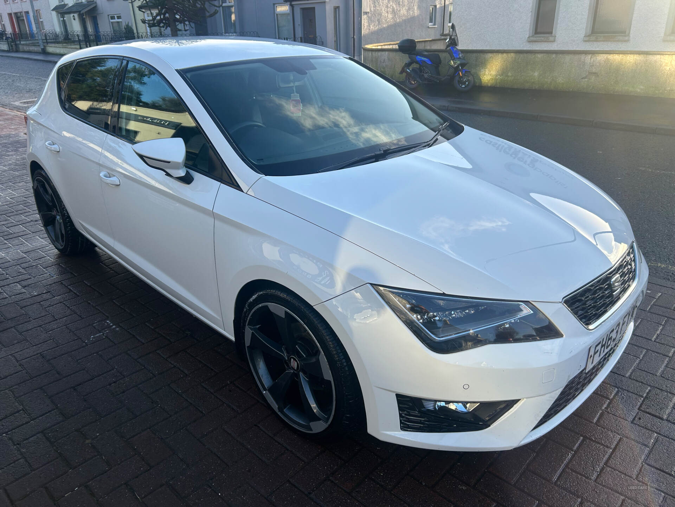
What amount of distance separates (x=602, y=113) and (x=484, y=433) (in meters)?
10.3

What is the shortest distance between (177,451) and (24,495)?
26.0 inches

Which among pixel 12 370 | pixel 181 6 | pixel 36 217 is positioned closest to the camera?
pixel 12 370

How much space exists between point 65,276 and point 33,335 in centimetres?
91

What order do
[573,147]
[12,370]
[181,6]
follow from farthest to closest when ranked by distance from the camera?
[181,6] > [573,147] > [12,370]

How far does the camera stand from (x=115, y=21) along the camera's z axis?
3709cm

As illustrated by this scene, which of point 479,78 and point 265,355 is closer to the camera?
point 265,355

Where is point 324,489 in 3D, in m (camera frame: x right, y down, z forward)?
(-0.06, 1.05, 2.38)

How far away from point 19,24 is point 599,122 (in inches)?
2183

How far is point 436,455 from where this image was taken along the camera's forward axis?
2.56 metres

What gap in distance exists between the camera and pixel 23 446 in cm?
266

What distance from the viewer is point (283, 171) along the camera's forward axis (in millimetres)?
2592

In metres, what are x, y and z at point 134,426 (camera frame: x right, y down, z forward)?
(-1.05, 0.89, 2.77)

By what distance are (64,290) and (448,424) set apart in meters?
3.33

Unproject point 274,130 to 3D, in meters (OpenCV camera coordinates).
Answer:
(-0.34, -0.66, 2.87)

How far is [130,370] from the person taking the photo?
321 centimetres

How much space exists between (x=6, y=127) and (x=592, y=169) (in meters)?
10.6

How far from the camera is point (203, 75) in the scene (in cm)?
299

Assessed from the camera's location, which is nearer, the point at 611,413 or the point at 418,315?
the point at 418,315

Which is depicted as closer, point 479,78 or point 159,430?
point 159,430

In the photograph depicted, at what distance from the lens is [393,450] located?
2598mm

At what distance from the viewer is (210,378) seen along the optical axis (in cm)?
314

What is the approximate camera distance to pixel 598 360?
7.43ft
